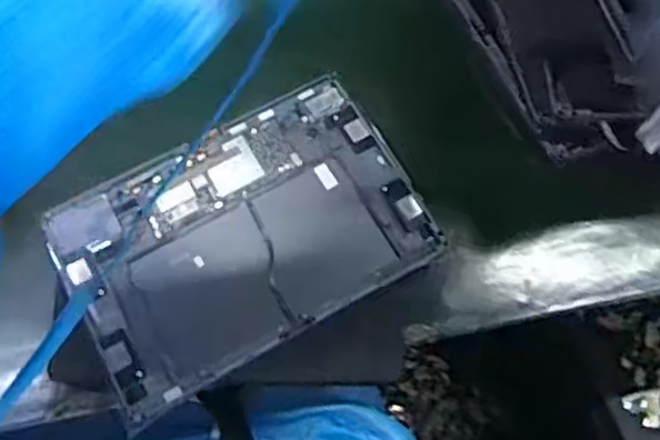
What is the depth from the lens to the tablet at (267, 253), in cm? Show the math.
Edge pixels: (48, 373), (403, 168)
True size parallel to the image plane ≈ 30.6 cm
Size in the image = √((403 - 48)² + (373 - 168)²) = 410 px
Focal length ≈ 680 px
Depth = focal length × true size / size in the image = 680 × 30.6 / 410 = 50.8 cm
